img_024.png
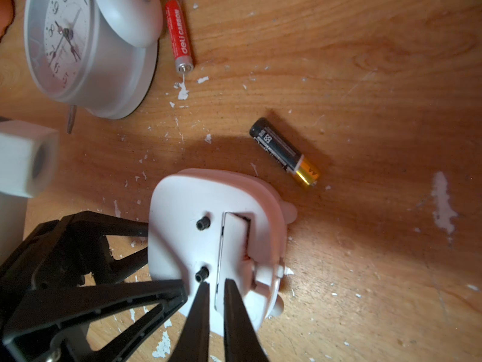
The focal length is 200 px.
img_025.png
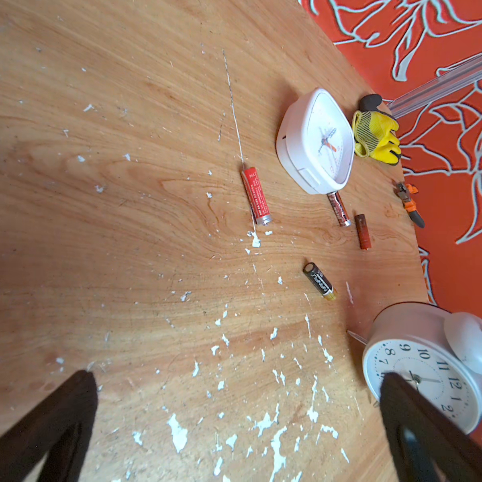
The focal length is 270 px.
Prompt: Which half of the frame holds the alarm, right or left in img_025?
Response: right

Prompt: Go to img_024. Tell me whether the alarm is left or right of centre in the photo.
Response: left

